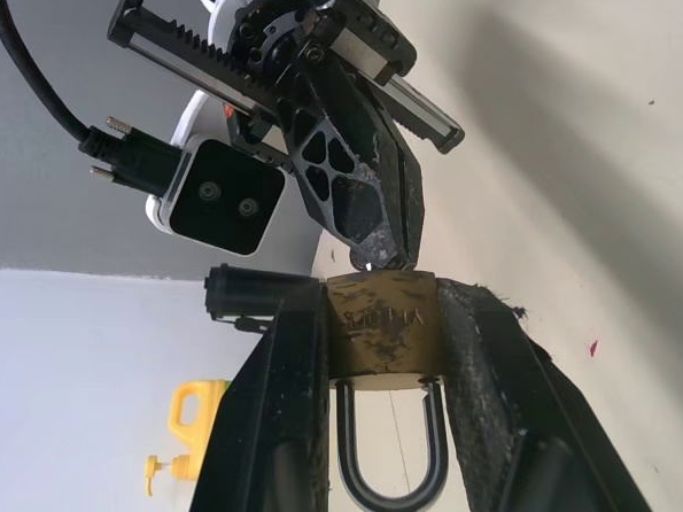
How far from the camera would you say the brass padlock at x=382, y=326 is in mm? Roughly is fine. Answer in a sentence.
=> The image puts the brass padlock at x=382, y=326 at a depth of 88 millimeters.
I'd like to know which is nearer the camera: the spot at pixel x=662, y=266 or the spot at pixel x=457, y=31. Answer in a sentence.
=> Of the two, the spot at pixel x=662, y=266 and the spot at pixel x=457, y=31, the one nearest the camera is the spot at pixel x=662, y=266.
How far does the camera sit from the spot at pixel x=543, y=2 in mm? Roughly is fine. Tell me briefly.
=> The spot at pixel x=543, y=2 sits 213 millimeters from the camera.
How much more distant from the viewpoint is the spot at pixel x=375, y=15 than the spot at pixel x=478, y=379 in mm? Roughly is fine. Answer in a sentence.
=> The front-to-back separation from the spot at pixel x=478, y=379 back to the spot at pixel x=375, y=15 is 63 millimeters.
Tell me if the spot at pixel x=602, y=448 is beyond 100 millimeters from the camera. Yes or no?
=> No
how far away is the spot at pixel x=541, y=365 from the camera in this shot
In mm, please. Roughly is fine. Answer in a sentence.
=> Measured from the camera, the spot at pixel x=541, y=365 is 66 millimeters away.
